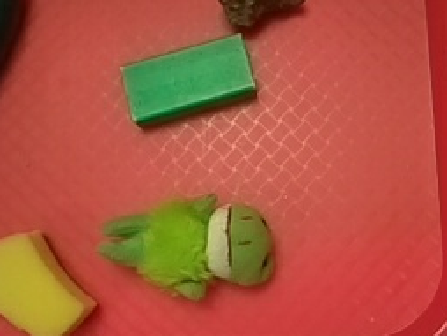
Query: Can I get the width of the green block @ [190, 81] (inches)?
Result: 1.2 inches
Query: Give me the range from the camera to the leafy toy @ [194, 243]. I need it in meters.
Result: 0.260 meters
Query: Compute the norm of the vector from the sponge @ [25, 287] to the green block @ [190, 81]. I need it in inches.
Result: 4.9 inches
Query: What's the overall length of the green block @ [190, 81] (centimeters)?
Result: 6.1 centimeters
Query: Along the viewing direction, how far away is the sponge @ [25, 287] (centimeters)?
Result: 26.9 centimeters
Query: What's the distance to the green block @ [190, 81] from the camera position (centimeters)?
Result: 28.0 centimeters
